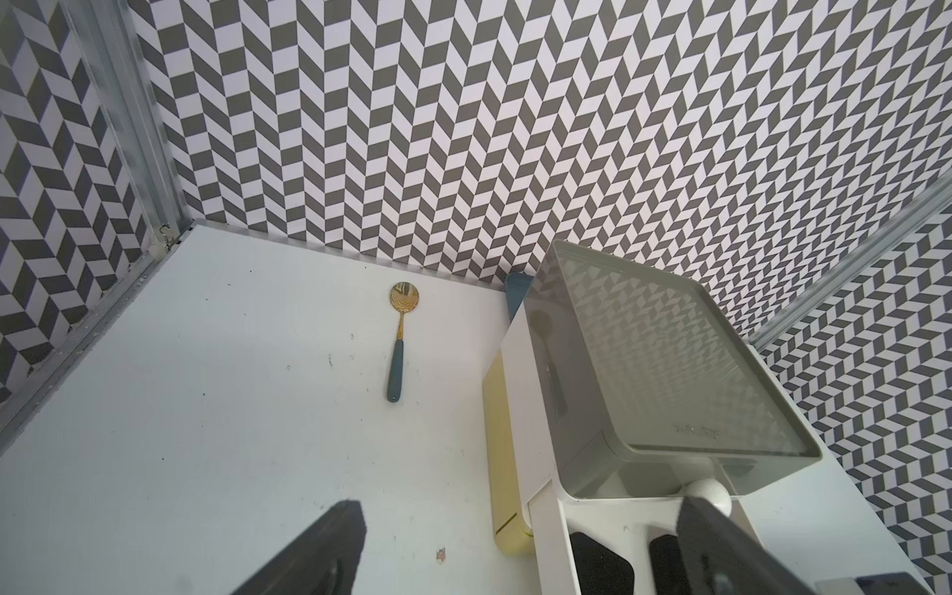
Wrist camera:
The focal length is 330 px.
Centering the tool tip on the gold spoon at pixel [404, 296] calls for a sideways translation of 14.8 centimeters to the left.
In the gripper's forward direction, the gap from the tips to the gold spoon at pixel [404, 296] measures 39.1 centimeters.
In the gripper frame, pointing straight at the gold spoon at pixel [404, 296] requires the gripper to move down.
